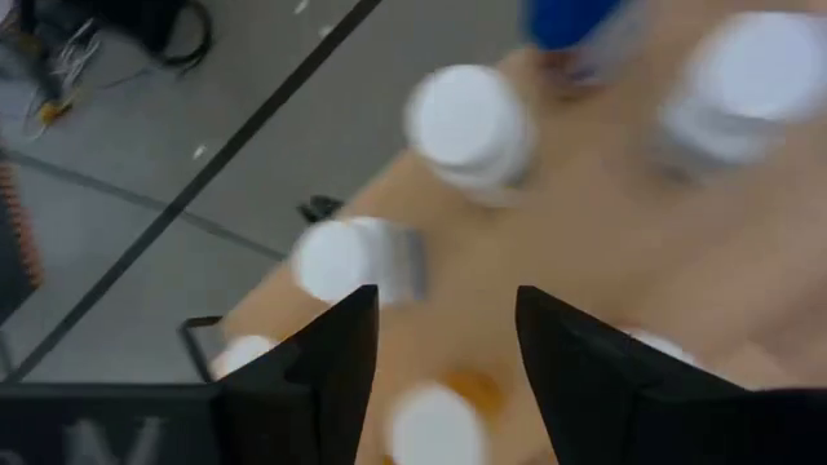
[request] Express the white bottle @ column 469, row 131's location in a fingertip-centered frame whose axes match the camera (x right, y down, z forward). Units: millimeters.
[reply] (11, -61, 57)
